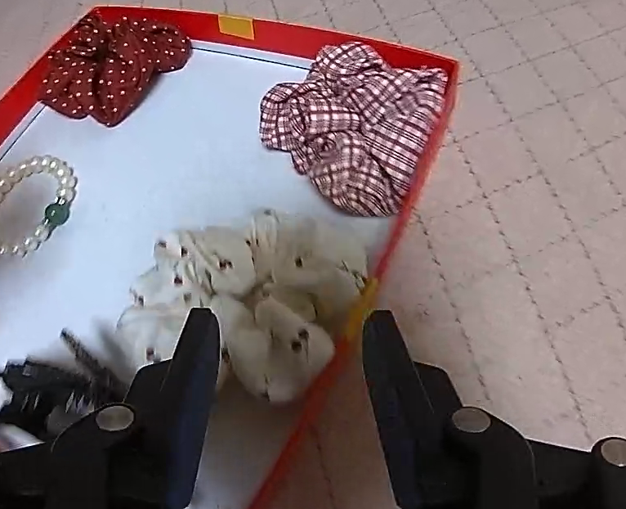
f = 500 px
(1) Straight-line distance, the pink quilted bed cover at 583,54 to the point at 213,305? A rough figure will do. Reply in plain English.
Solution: Straight-line distance, the pink quilted bed cover at 583,54 to the point at 213,305: 25 centimeters.
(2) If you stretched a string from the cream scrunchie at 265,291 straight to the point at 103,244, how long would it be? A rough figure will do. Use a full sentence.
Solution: A string stretched from the cream scrunchie at 265,291 to the point at 103,244 would measure 10 centimeters.
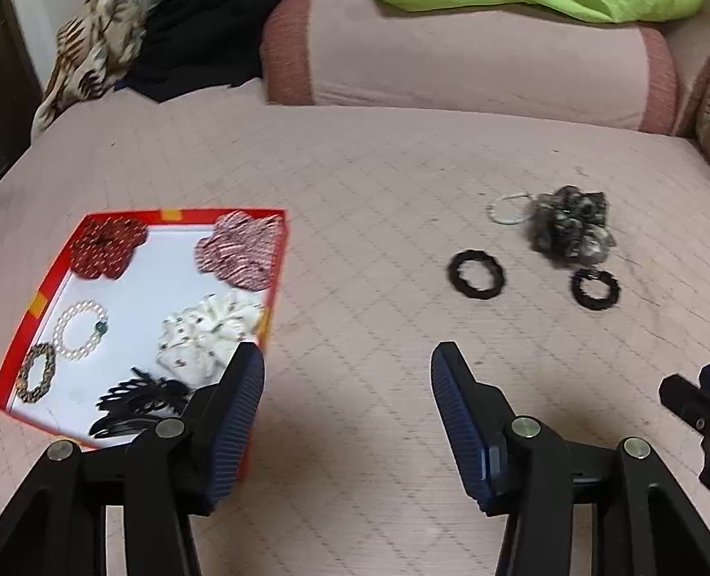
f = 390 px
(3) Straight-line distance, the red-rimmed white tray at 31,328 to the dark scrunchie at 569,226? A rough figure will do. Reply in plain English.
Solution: Straight-line distance, the red-rimmed white tray at 31,328 to the dark scrunchie at 569,226: 56 centimeters.
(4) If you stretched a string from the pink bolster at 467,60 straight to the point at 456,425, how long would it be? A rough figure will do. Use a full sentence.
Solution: A string stretched from the pink bolster at 467,60 to the point at 456,425 would measure 63 centimeters.
